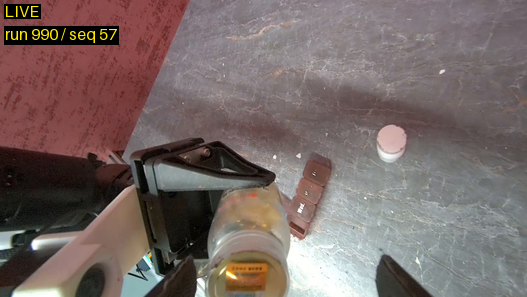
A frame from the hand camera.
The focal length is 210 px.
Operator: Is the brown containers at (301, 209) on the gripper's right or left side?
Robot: right
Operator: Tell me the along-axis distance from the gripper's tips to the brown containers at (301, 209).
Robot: 19.5 cm
